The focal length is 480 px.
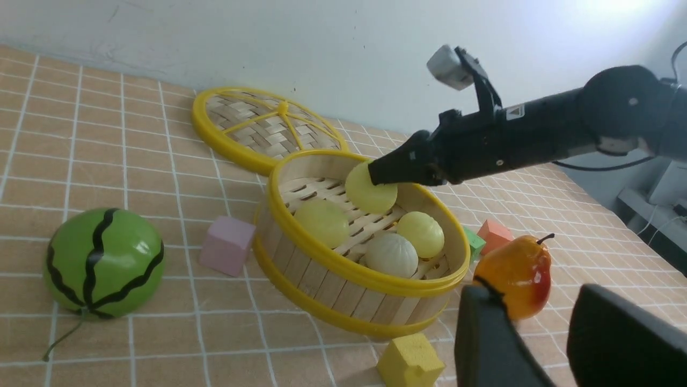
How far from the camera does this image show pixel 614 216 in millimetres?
1011

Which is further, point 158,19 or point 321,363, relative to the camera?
point 158,19

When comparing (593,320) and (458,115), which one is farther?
(458,115)

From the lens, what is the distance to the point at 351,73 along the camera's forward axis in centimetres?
81.2

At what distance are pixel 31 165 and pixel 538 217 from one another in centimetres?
73.3

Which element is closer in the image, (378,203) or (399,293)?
(399,293)

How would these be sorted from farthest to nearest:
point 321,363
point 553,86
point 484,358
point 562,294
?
point 553,86
point 562,294
point 321,363
point 484,358

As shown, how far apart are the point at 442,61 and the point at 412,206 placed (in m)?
0.212

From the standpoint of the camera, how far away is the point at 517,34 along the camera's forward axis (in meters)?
0.890

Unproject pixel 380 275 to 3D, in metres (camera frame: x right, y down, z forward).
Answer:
(0.028, 0.064, 0.406)

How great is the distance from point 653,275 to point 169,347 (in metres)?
0.804

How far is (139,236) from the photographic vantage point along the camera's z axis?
327mm

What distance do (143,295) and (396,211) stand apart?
333 mm

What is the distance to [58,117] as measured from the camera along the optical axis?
20.83 inches

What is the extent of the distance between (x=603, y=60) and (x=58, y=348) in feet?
3.508

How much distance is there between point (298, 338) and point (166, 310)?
0.347 feet

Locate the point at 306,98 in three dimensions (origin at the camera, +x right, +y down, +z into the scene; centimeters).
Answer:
(-6.6, -17.0, 81.0)

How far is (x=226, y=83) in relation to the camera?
745mm

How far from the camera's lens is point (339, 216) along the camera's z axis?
0.471 meters

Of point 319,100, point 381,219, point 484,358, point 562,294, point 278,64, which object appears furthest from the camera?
point 319,100

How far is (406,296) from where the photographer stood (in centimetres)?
41.9

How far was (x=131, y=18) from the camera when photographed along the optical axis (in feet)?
2.120

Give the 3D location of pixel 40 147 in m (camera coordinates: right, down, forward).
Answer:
(-0.299, -0.051, 0.476)
